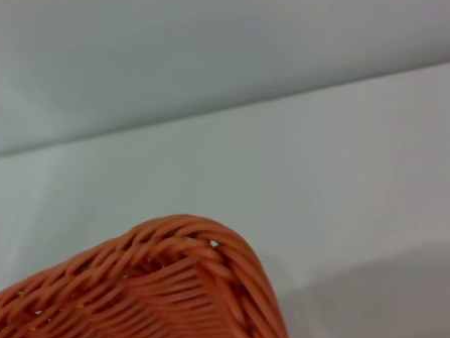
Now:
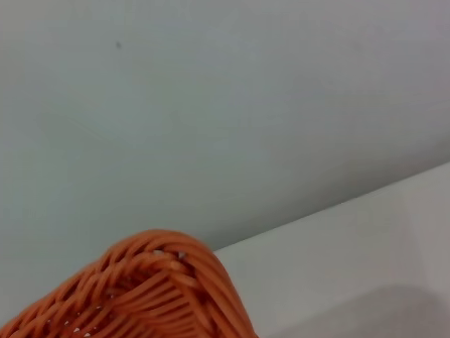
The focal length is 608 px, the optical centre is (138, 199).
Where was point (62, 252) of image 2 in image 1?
[172, 68]
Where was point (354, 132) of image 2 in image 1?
out of view
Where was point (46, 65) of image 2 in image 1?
out of view
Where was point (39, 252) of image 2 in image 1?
[148, 66]
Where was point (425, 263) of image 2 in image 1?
out of view
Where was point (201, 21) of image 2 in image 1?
out of view
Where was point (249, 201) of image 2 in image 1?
[397, 38]
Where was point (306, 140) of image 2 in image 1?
out of view
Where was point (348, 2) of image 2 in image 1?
out of view
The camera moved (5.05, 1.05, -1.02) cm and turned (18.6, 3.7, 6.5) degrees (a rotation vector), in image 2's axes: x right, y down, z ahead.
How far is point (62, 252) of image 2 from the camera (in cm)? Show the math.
Match in image 1: (172, 68)
Lens distortion: small
Without the rotation = (172, 68) rotated by (-18.6, -3.7, -6.5) degrees = (129, 267)
Shift in x = 129 − 62 = 67 px
Pixels from centre = 129 − 138 = -9 px
Depth = (focal length × move right − pixels from centre × move ahead) ÷ shift = (608 × 5.05 − (-9) × (-1.02)) ÷ 67 = (3070.4 − 9.18) ÷ 67 = 3061.22 ÷ 67 = 45.7 cm
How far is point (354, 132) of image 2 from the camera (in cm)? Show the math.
Match in image 1: out of view, so can't triangulate
Depth by eye ≈ 33.9 cm
